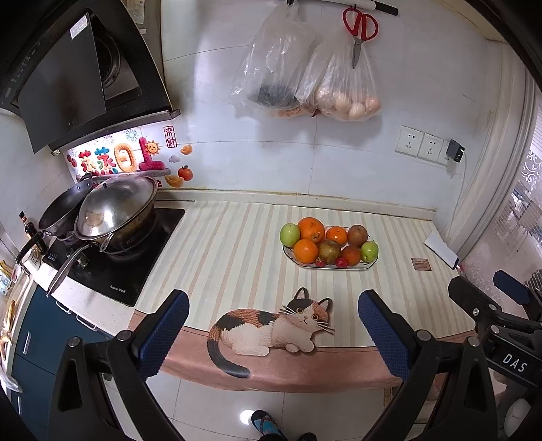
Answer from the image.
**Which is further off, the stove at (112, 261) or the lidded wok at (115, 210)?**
stove

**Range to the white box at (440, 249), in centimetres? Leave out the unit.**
56.1

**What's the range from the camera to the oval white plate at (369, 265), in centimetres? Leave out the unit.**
53.0

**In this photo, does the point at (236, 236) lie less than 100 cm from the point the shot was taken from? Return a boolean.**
true

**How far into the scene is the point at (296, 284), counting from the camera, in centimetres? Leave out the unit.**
50.7

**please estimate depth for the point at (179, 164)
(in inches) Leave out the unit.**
26.4

